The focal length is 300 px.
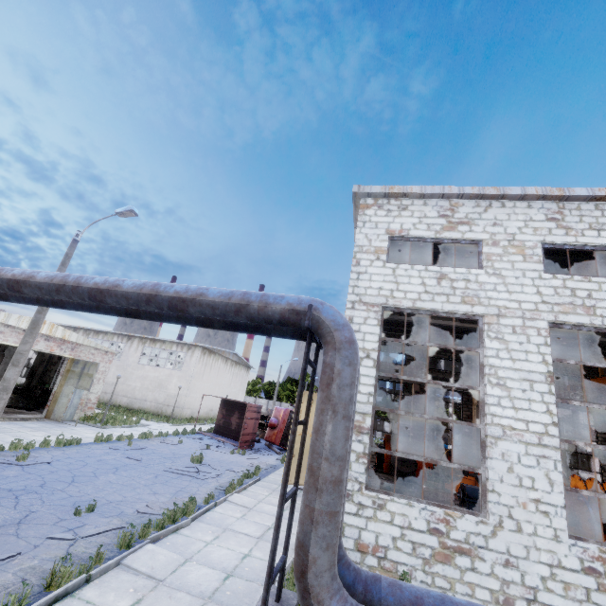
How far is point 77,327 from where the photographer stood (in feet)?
122

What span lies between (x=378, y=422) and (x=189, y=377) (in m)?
47.0

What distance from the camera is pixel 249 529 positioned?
8633mm

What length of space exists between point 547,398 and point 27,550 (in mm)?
12084

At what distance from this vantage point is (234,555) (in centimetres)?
716

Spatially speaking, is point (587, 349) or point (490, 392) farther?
point (587, 349)

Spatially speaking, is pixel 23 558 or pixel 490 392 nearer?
pixel 23 558

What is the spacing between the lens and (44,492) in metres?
8.64

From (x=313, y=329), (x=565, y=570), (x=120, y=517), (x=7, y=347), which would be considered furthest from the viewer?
(x=7, y=347)

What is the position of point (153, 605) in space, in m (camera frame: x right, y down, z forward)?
(-2.51, 5.09, 5.10)

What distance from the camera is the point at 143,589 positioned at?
544 cm

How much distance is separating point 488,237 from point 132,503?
13624 millimetres

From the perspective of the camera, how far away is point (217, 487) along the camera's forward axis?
12.0 meters

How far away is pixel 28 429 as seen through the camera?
52.2 feet

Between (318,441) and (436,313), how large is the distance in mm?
6403

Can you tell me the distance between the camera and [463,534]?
7160mm

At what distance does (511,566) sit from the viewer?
6.81 m

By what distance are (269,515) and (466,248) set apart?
41.3 ft

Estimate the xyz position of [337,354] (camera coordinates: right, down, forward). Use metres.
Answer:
(0.54, 0.80, 4.72)

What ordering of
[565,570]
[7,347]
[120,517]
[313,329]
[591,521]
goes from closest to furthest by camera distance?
[313,329], [565,570], [120,517], [591,521], [7,347]

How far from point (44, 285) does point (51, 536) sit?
208 inches

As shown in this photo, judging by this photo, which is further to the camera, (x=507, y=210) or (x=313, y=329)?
(x=507, y=210)

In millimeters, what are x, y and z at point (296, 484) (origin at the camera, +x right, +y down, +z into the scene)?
(-108, 3170, 5297)
